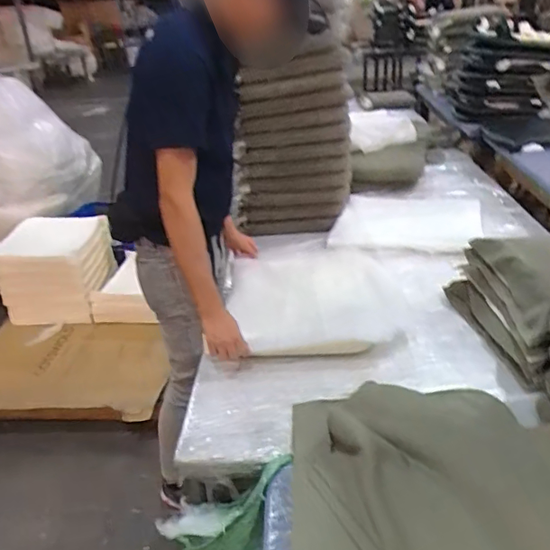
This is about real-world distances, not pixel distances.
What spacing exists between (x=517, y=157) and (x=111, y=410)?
2.055m

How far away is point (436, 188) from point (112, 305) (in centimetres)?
160.9

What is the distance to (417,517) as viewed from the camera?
0.815m

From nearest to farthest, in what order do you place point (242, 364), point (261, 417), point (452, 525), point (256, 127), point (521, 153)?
point (452, 525) → point (261, 417) → point (242, 364) → point (256, 127) → point (521, 153)

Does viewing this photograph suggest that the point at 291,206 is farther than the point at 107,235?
No

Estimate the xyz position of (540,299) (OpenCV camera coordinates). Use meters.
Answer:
(0.602, 0.056, 1.148)

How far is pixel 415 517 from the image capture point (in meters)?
0.816

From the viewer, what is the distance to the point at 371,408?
3.459 ft

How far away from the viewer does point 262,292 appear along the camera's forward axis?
159.7cm

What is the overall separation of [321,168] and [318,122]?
18.6cm

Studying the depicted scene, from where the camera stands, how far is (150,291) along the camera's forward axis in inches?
54.52

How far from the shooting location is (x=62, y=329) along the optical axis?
2.432 m

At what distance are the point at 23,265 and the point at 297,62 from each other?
1.655m

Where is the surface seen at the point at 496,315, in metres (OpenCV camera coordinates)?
(0.562, 0.102, 1.286)

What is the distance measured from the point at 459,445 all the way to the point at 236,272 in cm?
93.7

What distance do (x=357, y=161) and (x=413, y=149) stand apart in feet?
0.970

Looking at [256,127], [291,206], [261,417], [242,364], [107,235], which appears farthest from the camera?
[107,235]

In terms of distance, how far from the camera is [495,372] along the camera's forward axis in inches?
47.39

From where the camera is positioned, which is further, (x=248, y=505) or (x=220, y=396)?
(x=220, y=396)

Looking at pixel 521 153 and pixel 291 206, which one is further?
pixel 521 153

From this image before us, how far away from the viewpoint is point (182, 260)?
1.253m

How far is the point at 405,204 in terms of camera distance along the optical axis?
2208 millimetres

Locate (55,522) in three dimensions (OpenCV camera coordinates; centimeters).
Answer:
(-71.5, 80.6, 164.8)
